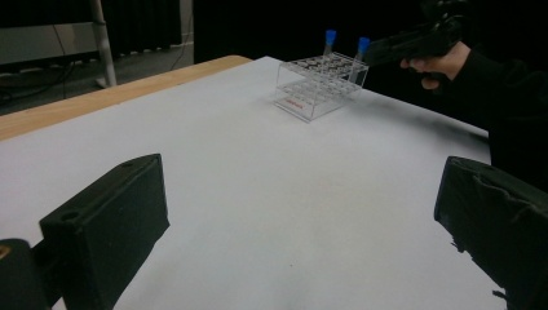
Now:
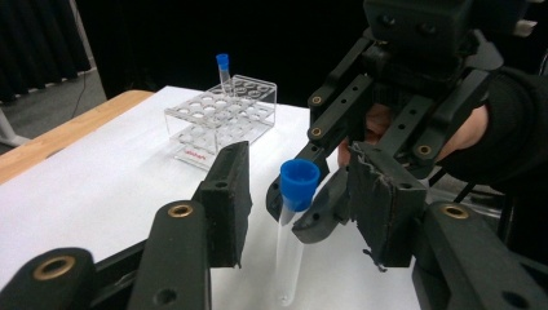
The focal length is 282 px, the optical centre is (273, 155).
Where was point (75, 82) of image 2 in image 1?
[167, 52]
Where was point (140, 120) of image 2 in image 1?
[246, 75]
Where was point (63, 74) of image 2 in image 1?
[160, 44]
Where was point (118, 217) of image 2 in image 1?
[234, 130]
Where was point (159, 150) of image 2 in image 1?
[262, 97]
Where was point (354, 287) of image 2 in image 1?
[413, 216]
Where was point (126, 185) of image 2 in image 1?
[238, 113]
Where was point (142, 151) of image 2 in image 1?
[249, 95]
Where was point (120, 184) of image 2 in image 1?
[234, 111]
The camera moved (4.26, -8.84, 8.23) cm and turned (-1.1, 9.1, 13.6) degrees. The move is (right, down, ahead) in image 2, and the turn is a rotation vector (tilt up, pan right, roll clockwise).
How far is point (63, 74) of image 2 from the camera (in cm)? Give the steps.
Same point in image 1: (160, 44)
Lens distortion: small
Without the rotation = (160, 44) rotated by (1.1, -9.1, -13.6) degrees = (76, 66)
Parallax in x = 76 − 63 = 13 px
Pixels from centre = 76 − 273 = -197 px
Depth = (focal length × move right − pixels from centre × move ahead) / parallax = (282 × 4.26 − (-197) × 8.23) / 13 = (1201.32 − (-1621.31)) / 13 = 2822.63 / 13 = 217.1 cm
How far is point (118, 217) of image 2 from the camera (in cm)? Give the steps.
Same point in image 1: (234, 130)
Lens distortion: small
Without the rotation = (234, 130) rotated by (1.1, -9.1, -13.6) degrees = (182, 139)
Parallax in y = 139 − 217 = -78 px
Pixels from centre = 139 − 155 = -16 px
Depth = (focal length × move down − pixels from centre × move ahead) / parallax = (282 × (-8.84) − (-16) × 8.23) / (-78) = (-2492.88 − (-131.68)) / (-78) = -2361.2 / (-78) = 30.3 cm
